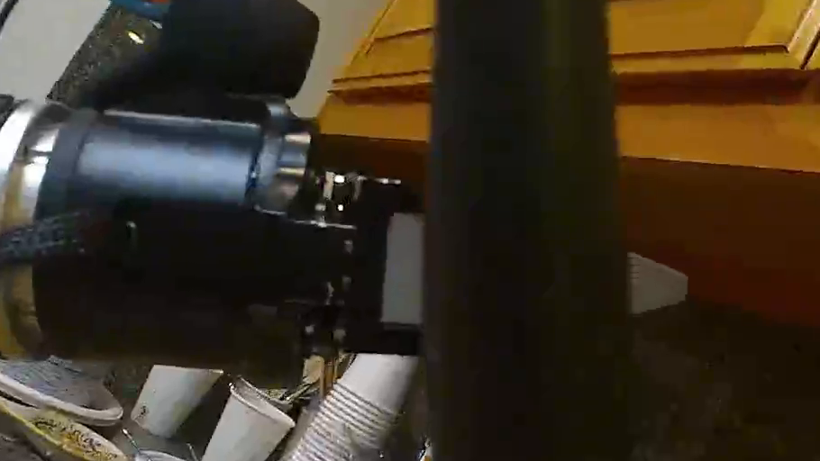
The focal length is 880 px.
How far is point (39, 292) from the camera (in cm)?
20.7
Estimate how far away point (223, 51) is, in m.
0.23
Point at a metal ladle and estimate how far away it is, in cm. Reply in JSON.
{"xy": [518, 151], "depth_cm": 8.0}
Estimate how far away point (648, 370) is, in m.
0.93
